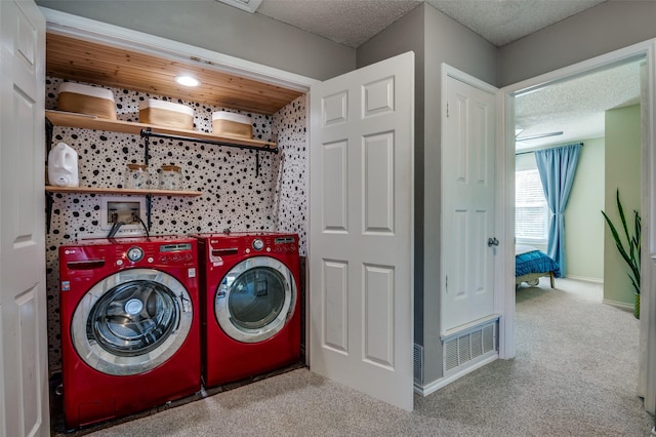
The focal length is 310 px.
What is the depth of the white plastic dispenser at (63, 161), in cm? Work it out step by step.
Opposite edges: (62, 142), (62, 186)
True size ~ 27.8 cm
Size in pixels = 186 - 142 = 44 px
Distance = focal length * true size / size in pixels = 310 * 27.8 / 44 = 195.9 cm
